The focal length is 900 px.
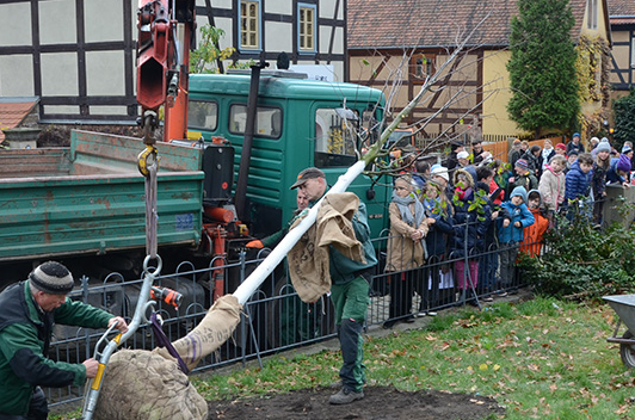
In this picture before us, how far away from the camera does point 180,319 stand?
8.26 meters

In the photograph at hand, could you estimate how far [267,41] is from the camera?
2108cm

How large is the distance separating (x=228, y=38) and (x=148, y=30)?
40.1ft

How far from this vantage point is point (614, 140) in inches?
1376

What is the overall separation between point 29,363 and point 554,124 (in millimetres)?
27267

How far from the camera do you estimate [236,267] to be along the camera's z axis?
376 inches

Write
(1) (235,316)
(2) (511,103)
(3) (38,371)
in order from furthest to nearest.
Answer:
(2) (511,103)
(1) (235,316)
(3) (38,371)

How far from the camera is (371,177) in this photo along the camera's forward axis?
1040 cm

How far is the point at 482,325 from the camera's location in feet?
35.3

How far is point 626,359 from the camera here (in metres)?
8.53

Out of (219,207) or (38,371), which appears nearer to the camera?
(38,371)

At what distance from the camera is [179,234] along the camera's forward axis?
881cm

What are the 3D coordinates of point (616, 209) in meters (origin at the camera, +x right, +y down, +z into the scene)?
(4.43, -0.01, 13.56)

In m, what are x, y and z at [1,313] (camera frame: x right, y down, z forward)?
(-1.87, 0.61, 5.22)

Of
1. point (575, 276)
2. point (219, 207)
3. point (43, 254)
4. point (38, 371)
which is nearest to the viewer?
point (38, 371)

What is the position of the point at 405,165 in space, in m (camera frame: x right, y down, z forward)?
(1.02, -0.52, 10.57)

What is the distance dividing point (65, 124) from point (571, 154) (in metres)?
10.8

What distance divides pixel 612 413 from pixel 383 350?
9.32ft

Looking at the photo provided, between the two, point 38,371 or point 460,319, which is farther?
point 460,319

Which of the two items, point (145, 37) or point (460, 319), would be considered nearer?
point (145, 37)

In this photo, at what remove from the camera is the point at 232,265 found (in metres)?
8.59

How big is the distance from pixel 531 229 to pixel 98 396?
27.0 feet

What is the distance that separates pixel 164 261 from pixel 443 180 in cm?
375
